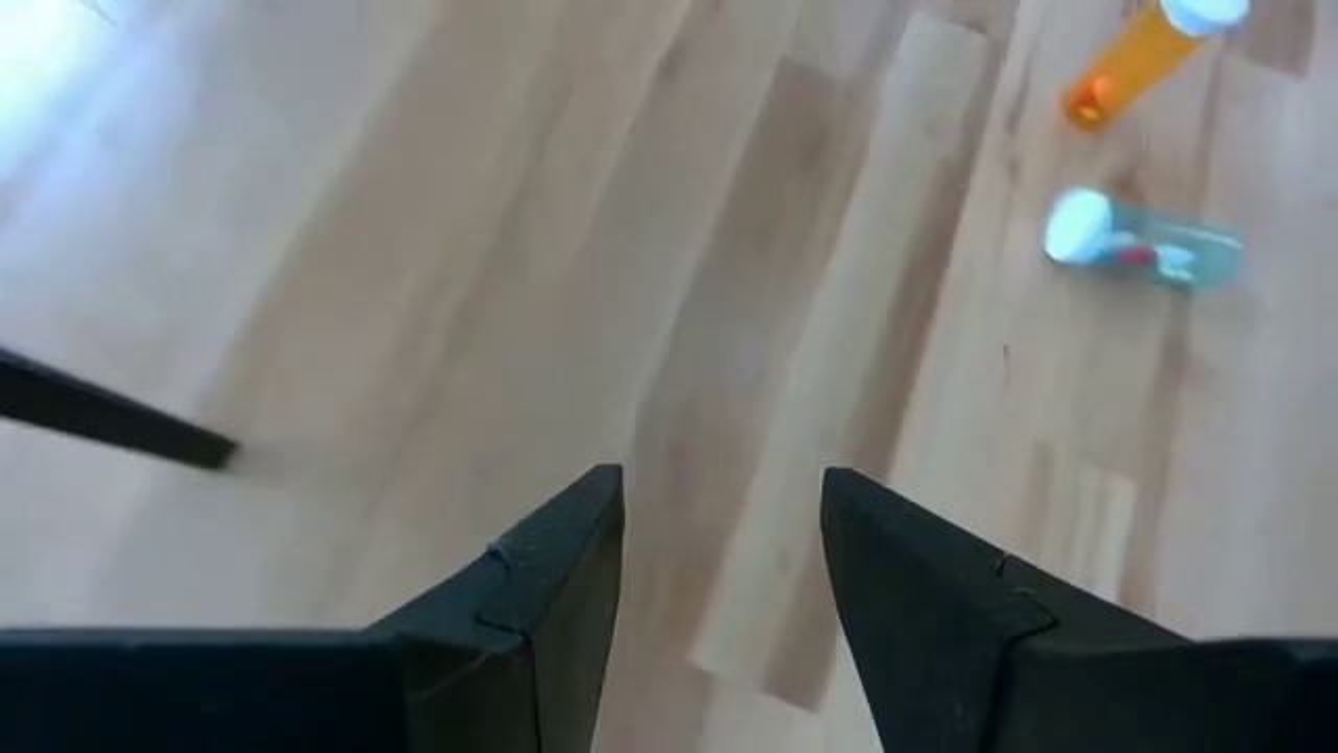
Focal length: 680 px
the yellow bottle depth (from camera) (cm): 26.5
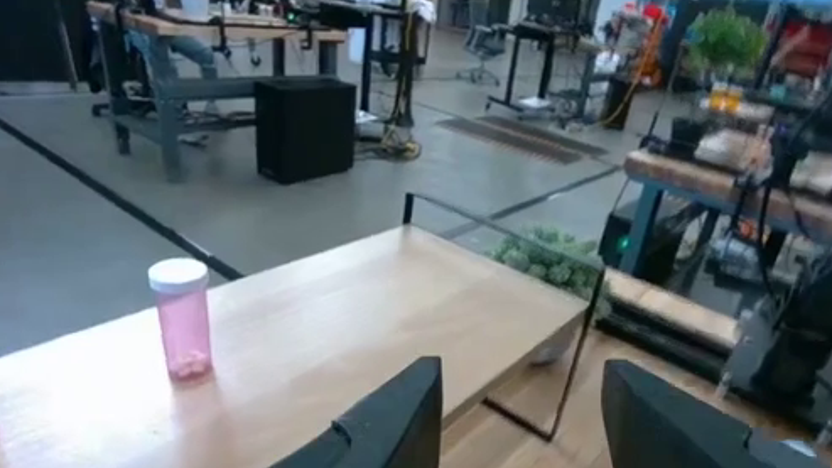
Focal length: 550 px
the pink bottle depth (from camera) (cm): 26.8
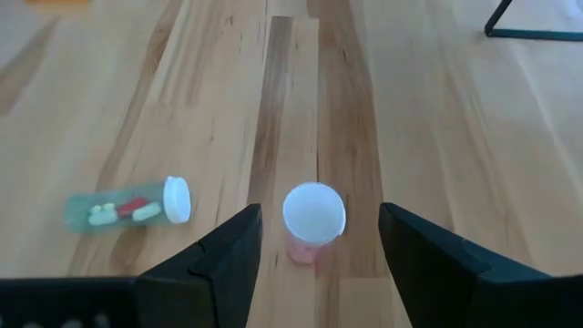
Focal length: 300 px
the white cap seen at <177, 194> depth (from camera) (cm): 16.7
